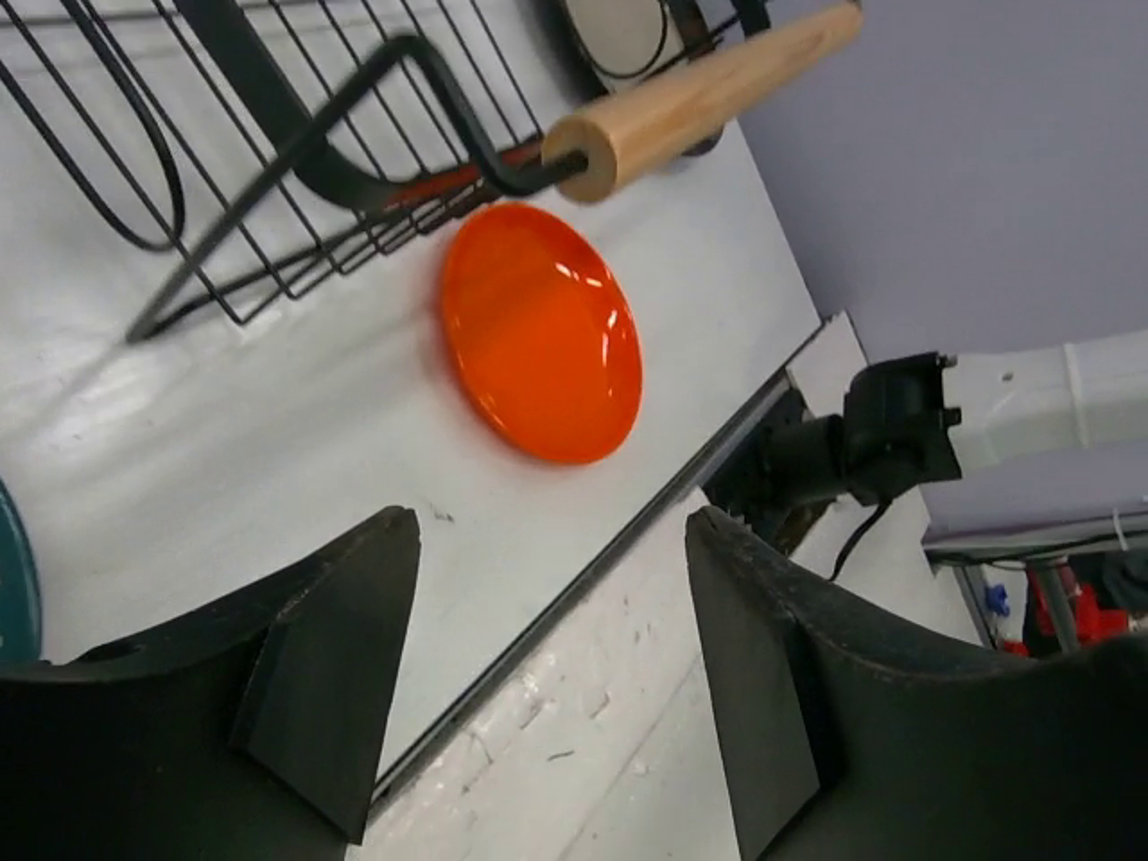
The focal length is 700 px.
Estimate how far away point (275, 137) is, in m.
0.142
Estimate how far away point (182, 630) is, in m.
0.083
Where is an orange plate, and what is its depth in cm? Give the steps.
Location: (535, 313)
Edges: (493, 207), (589, 462)
Size in pixels = sqrt((589 - 493)^2 + (462 - 207)^2) = 272 px
Real size ≈ 15.1 cm
Distance from the camera = focal length * real size / size in pixels = 700 * 15.1 / 272 = 38.9 cm
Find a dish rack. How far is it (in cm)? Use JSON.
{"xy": [289, 205], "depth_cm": 29.9}
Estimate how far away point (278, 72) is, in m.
0.138
